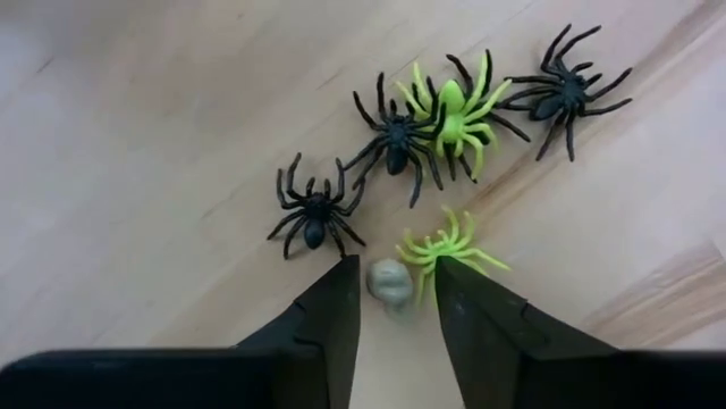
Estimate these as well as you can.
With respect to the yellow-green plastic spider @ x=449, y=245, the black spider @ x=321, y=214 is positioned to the left in the frame.
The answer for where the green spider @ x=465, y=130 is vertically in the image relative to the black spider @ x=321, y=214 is up.
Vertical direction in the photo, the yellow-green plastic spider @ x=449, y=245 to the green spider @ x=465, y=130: up.
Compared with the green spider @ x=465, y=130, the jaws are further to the left in the image.
